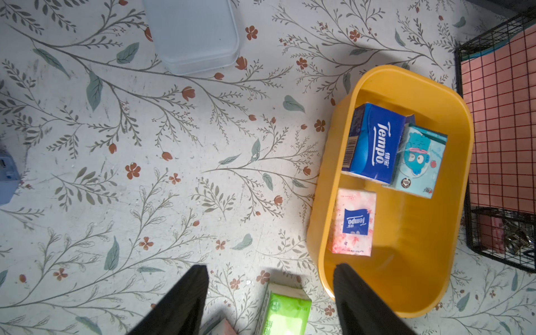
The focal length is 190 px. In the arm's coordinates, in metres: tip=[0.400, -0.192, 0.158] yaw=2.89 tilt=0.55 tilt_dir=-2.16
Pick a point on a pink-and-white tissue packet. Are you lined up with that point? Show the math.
Pink-and-white tissue packet: at (352, 222)
Spot straight below the gripper: (245, 215)
Offset right in the picture ≈ 0.125 m
Offset up in the picture ≈ -0.006 m
Picture right, in the arm's axes = (cos(yaw), sin(yaw)) = (cos(2.89), sin(2.89)) = (-0.969, 0.249)
Picture up, in the arm's axes = (-sin(yaw), cos(yaw)) = (-0.249, -0.969)
Move = offset right × picture right + offset up × picture up = 0.125 × (-0.969, 0.249) + (-0.006) × (-0.249, -0.969) = (-0.120, 0.037) m
Goal = tip + move = (0.400, -0.192) + (-0.120, 0.037) = (0.280, -0.155) m
Length of the move = √((-0.120)² + 0.037²) = 0.126 m
Lined up (within 0.02 m)? 0.126 ≥ 0.02, so no
